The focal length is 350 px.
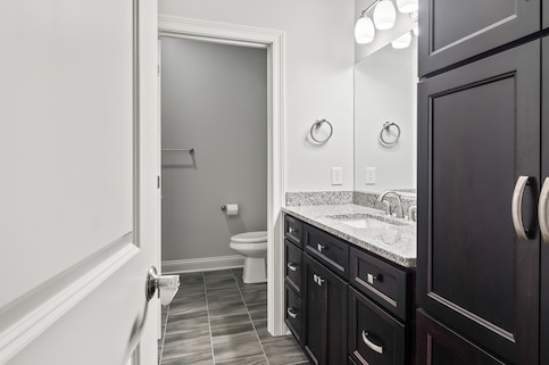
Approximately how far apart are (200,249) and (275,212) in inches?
67.6

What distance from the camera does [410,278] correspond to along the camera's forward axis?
111 centimetres

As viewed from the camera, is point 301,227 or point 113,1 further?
point 301,227

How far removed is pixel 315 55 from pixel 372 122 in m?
0.66

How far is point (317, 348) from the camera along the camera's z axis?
192cm

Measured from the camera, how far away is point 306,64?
2.54 meters

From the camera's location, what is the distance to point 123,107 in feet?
1.86

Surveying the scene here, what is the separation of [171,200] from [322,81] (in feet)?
7.07

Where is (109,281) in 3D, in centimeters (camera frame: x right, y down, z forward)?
(-22, 13, 50)

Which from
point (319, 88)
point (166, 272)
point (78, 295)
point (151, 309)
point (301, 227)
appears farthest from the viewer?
point (166, 272)

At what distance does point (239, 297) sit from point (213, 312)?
364 mm

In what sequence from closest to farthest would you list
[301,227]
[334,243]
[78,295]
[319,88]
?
[78,295] → [334,243] → [301,227] → [319,88]

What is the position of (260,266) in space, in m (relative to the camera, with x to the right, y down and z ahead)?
(-0.12, 0.84, 3.58)

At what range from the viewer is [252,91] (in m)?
4.01

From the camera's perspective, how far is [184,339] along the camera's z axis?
98.2 inches

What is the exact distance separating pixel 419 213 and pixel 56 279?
95 cm

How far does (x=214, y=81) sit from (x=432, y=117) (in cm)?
327

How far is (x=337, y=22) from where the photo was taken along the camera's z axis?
8.55 feet

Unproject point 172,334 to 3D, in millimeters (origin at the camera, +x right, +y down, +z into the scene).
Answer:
(-704, 1059, 2566)

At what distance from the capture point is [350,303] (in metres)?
1.52

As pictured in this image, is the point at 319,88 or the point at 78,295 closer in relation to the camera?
the point at 78,295

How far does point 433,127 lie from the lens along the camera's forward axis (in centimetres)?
97

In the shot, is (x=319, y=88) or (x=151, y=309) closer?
(x=151, y=309)
